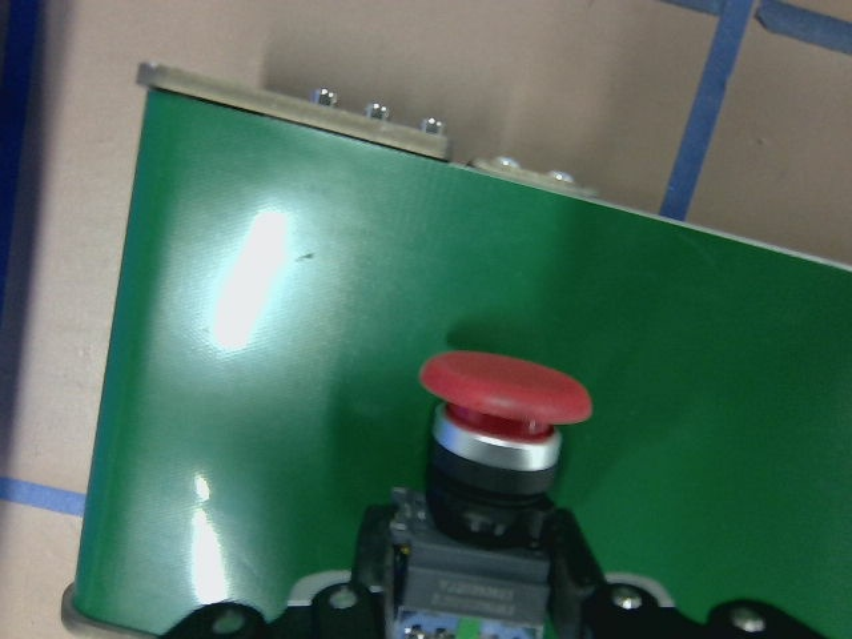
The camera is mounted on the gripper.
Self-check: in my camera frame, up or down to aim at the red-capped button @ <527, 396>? up
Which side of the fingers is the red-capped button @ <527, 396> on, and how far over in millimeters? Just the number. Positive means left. -9
